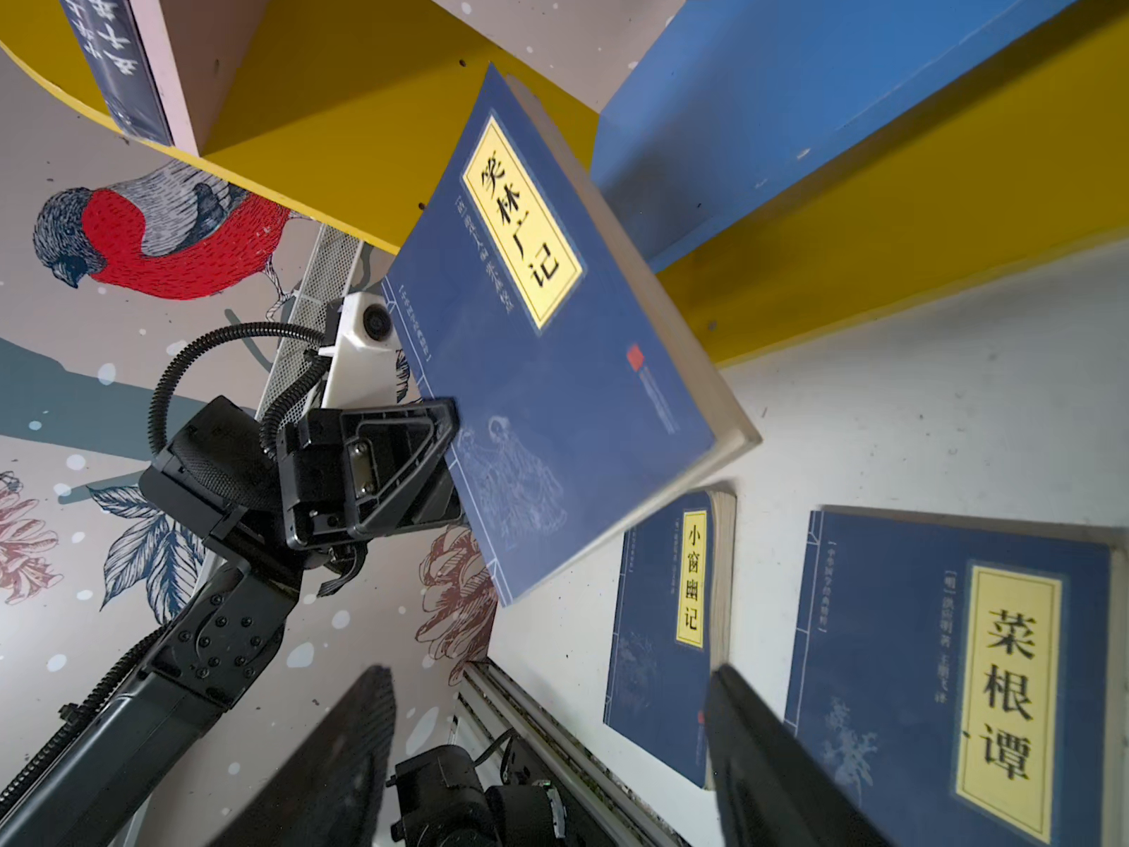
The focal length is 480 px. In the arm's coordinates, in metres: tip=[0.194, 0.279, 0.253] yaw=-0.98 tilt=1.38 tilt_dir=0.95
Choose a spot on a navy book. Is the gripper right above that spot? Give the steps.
Navy book: pixel (672, 615)
Where the gripper would land: (1070, 756)
Offset right in the picture ≈ -0.195 m
Offset up in the picture ≈ 0.106 m
Picture right, in the arm's axes = (cos(yaw), sin(yaw)) = (cos(-0.98), sin(-0.98)) = (0.557, -0.830)
Picture up, in the arm's axes = (-sin(yaw), cos(yaw)) = (0.830, 0.557)
Move = offset right * picture right + offset up * picture up = -0.195 * (0.557, -0.830) + 0.106 * (0.830, 0.557) = (-0.021, 0.221) m
New position = tip + move = (0.194, 0.279) + (-0.021, 0.221) = (0.173, 0.500) m
Length of the move = sqrt((-0.021)^2 + 0.221^2) = 0.222 m
Lined up (within 0.02 m)? 0.222 >= 0.02, so no
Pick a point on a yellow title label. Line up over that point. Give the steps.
Yellow title label: pixel (696, 519)
Where the gripper would land: (1070, 756)
Offset right in the picture ≈ -0.146 m
Offset up in the picture ≈ 0.161 m
Picture right, in the arm's axes = (cos(yaw), sin(yaw)) = (cos(-0.98), sin(-0.98)) = (0.557, -0.830)
Picture up, in the arm's axes = (-sin(yaw), cos(yaw)) = (0.830, 0.557)
Move = offset right * picture right + offset up * picture up = -0.146 * (0.557, -0.830) + 0.161 * (0.830, 0.557) = (0.052, 0.211) m
New position = tip + move = (0.194, 0.279) + (0.052, 0.211) = (0.246, 0.490) m
Length of the move = sqrt(0.052^2 + 0.211^2) = 0.217 m
Lined up already (within 0.02 m)? 0.217 >= 0.02, so no
